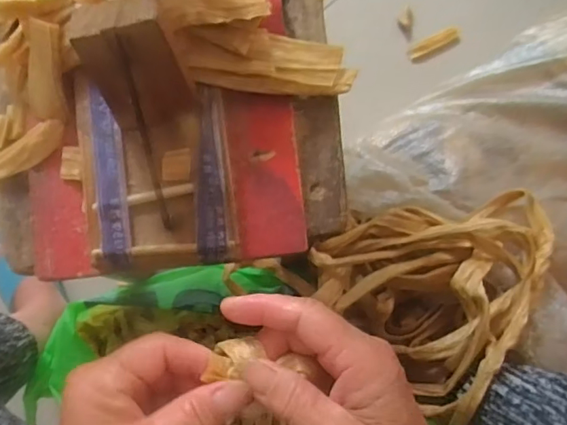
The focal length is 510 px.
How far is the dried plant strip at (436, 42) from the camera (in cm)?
76.6
